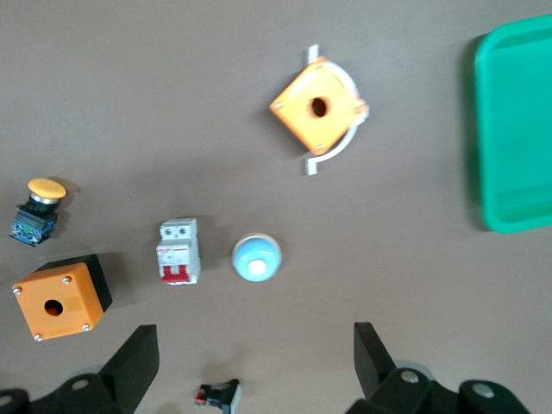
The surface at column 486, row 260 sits 19.3 in from the camera.
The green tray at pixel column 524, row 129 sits 17.5 in from the camera.
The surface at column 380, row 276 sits 19.0 in from the camera.
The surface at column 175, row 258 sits 15.2 in from the camera.
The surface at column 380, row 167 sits 17.5 in from the camera.
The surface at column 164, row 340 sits 19.0 in from the camera.
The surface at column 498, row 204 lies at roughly 18.4 in from the camera.
